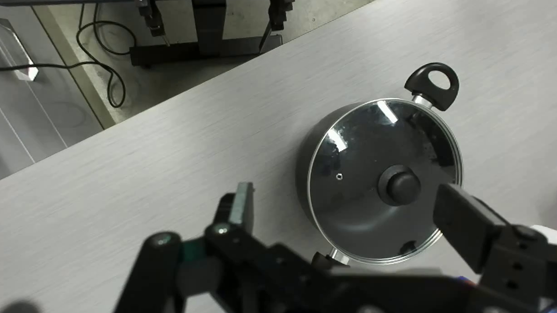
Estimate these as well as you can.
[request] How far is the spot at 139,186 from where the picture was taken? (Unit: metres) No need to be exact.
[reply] Approximately 0.55 metres.
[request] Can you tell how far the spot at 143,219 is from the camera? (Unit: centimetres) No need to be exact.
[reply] Approximately 56 centimetres.
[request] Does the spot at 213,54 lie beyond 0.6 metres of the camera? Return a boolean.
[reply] True
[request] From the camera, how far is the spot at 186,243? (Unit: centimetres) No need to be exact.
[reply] Approximately 11 centimetres.
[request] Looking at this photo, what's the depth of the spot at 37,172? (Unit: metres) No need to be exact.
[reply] Approximately 0.52 metres.
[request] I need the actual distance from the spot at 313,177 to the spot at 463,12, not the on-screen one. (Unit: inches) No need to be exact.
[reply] Approximately 17 inches.
